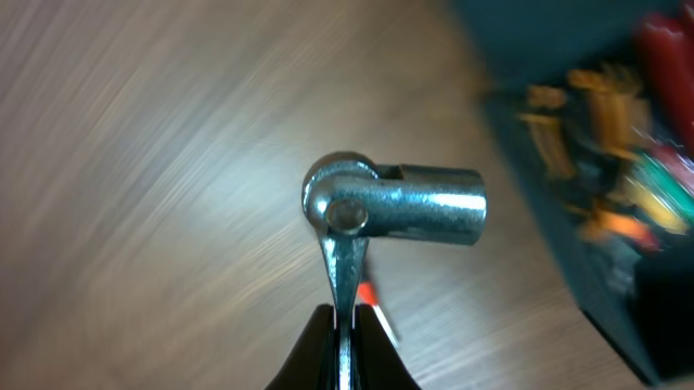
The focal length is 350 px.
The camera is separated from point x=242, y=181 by 0.28 metres.
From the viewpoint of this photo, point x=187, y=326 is 0.33 metres away.
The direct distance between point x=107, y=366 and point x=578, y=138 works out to 0.48 metres.
